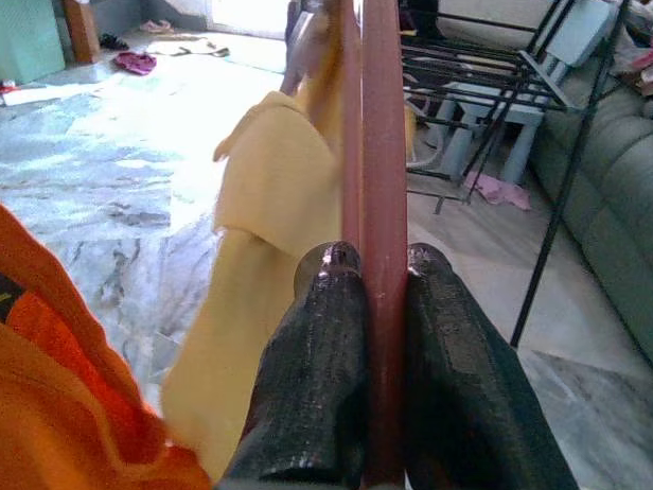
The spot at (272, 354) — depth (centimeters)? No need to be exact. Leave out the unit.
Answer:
6
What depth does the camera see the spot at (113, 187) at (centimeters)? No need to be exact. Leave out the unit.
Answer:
129
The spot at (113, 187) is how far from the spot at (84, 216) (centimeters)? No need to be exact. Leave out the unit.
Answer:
15
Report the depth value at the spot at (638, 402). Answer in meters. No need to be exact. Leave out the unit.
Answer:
0.96
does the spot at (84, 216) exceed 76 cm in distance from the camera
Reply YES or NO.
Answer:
YES
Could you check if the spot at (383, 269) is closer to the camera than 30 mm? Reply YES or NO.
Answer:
NO
